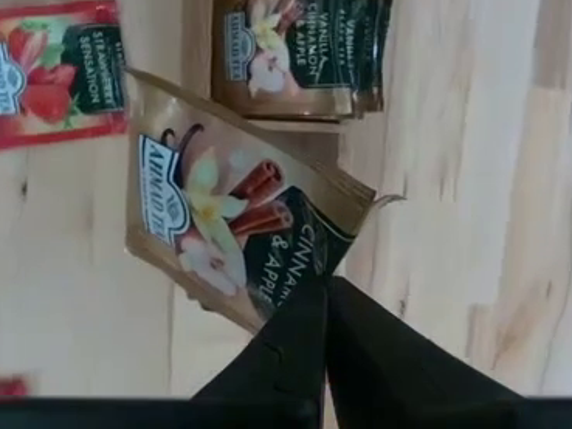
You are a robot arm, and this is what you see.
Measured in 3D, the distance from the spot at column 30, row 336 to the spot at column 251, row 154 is 21.5 cm.
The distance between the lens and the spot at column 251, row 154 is 10.7 cm.
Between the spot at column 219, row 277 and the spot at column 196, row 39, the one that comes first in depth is the spot at column 219, row 277.
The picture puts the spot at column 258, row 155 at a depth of 10.6 cm.
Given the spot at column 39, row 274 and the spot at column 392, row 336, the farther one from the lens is the spot at column 39, row 274.
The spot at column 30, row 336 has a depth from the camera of 26.2 cm.
